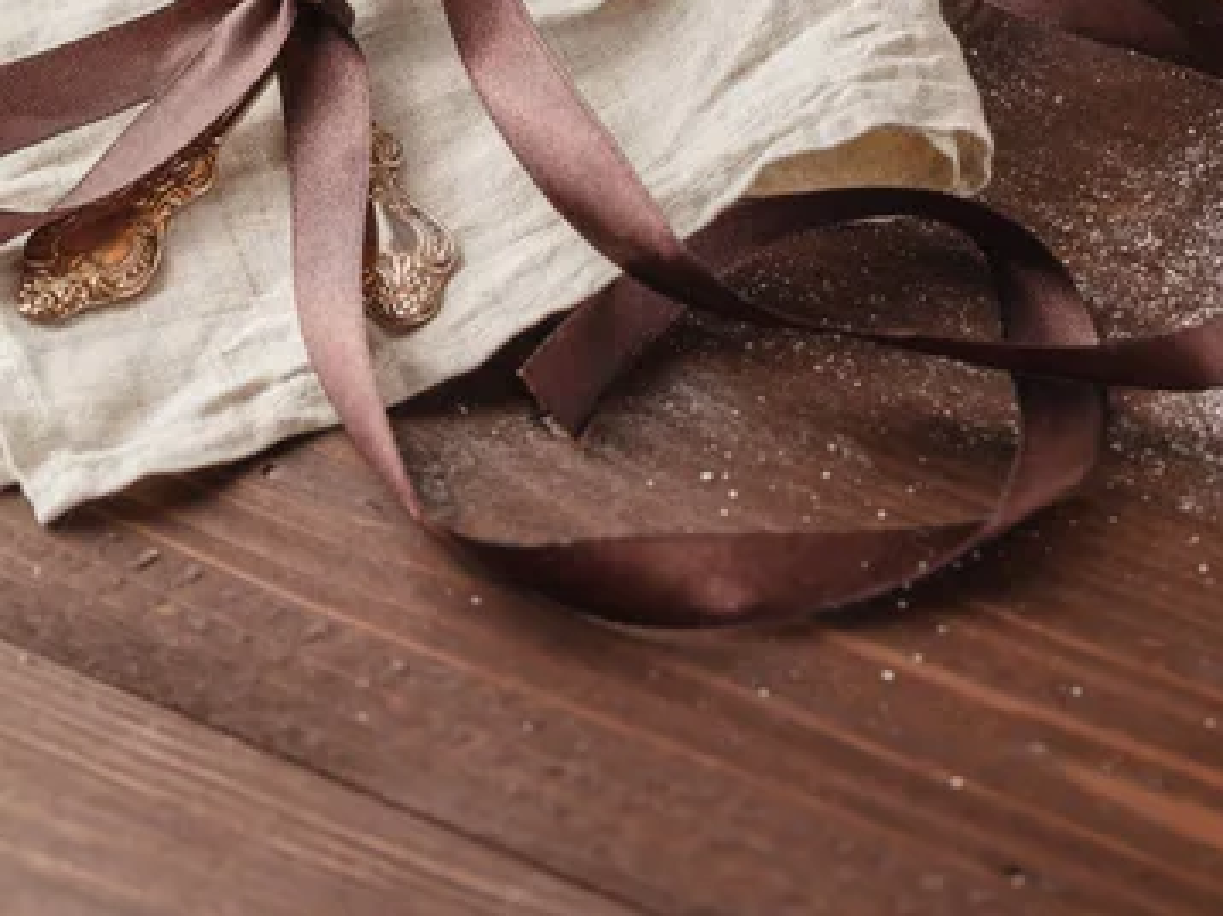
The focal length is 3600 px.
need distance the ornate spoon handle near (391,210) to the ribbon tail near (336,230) About 1.5 centimeters, straight-line.
